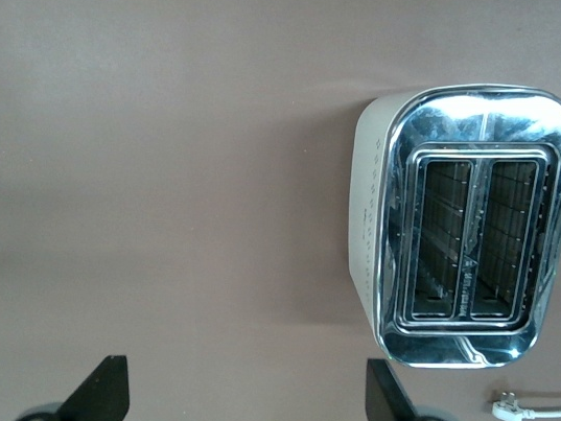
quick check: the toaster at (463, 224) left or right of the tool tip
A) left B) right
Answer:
B
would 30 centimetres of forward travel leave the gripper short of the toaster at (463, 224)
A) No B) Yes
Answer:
A
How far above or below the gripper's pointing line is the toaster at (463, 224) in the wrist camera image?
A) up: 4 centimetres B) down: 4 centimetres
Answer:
A
